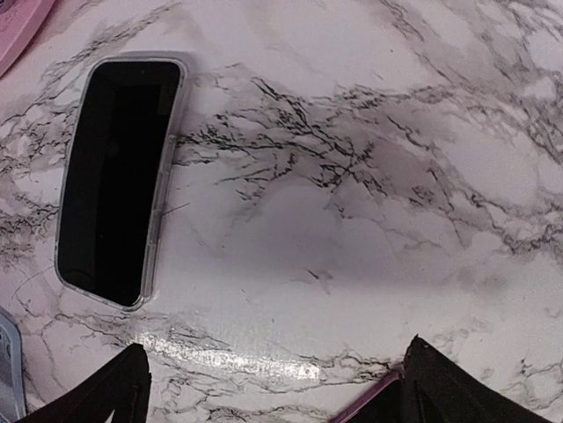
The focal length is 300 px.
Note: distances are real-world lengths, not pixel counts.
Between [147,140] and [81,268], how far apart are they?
90mm

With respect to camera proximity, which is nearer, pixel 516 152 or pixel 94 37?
pixel 516 152

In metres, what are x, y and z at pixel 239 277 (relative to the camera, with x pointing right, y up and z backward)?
(-0.019, -0.037, -0.163)

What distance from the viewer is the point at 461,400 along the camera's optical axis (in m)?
0.057

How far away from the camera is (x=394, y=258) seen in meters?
0.156

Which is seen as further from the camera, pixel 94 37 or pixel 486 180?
pixel 94 37

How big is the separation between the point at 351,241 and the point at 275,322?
0.201 feet

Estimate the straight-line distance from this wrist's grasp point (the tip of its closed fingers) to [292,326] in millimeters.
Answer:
68

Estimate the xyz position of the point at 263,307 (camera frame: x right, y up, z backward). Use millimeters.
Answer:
(-6, -54, -161)

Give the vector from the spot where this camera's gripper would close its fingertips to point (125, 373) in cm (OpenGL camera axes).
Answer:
(-4.6, 0.2, 1.8)

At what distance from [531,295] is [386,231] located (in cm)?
12.1

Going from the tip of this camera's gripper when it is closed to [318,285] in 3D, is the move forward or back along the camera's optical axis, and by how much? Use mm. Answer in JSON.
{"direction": "forward", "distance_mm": 65}

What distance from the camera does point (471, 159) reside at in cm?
15.2

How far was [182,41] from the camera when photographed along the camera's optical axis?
169 mm

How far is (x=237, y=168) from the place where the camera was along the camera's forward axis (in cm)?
16.4

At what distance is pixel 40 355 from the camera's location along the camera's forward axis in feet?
0.577

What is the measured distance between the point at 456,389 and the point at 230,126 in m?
0.158

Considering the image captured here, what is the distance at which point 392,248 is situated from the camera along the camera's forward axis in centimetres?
15.6

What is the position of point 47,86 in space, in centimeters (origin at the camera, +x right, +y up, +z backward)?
(-17.7, 9.6, -17.8)

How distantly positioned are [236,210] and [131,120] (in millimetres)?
81

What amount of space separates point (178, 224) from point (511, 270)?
20.7cm

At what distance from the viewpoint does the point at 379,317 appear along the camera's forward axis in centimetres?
15.6

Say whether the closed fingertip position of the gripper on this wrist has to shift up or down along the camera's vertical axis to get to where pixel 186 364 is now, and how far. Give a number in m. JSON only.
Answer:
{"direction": "down", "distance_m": 0.043}

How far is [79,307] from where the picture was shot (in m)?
0.172
